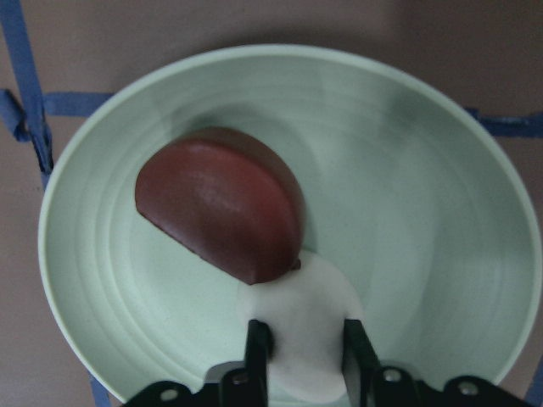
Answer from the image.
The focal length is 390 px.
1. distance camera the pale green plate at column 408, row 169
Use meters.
0.151 meters
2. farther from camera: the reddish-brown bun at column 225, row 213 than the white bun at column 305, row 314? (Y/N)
N
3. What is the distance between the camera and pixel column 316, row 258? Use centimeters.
16.9 centimeters
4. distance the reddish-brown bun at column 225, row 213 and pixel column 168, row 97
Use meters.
0.045 meters
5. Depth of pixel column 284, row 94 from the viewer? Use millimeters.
140 millimeters
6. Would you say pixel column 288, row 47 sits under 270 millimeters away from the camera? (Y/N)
Y
